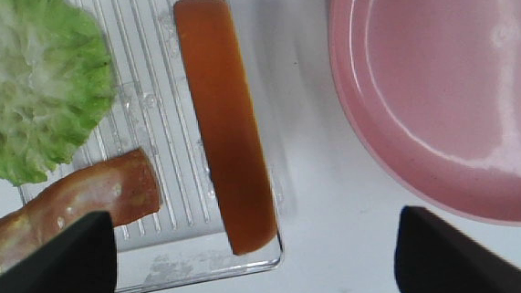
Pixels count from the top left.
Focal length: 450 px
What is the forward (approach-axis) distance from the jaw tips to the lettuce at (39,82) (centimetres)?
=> 15.4 cm
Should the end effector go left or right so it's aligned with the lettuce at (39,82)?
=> Left
